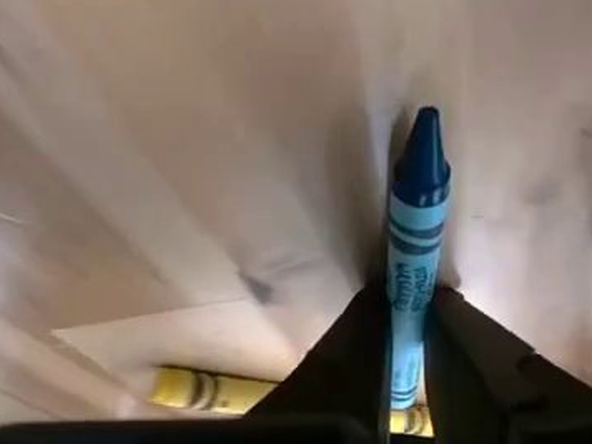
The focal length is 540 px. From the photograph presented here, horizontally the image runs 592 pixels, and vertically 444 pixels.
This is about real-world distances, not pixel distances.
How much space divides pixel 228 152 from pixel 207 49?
17mm

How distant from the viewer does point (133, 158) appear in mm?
80

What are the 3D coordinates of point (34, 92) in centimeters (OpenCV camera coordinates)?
(-3.3, -1.6, 7.2)

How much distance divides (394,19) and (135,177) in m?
0.045

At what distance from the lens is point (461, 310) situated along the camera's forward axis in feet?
0.288

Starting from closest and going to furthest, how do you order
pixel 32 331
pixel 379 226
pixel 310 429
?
pixel 310 429 → pixel 379 226 → pixel 32 331

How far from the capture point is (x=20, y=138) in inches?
3.08

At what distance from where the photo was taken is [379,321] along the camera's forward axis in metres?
0.085

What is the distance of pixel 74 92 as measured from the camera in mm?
71

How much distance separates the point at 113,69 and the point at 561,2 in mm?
54

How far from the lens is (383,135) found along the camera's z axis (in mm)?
75

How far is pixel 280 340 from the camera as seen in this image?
12.2cm

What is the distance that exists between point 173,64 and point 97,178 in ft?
0.083

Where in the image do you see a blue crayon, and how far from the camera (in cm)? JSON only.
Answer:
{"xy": [411, 248], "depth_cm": 8.4}

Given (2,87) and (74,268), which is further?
(74,268)

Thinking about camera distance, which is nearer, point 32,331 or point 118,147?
point 118,147

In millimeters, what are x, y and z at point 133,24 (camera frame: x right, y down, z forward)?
(-18, -23, 63)

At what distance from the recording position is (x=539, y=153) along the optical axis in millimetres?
76
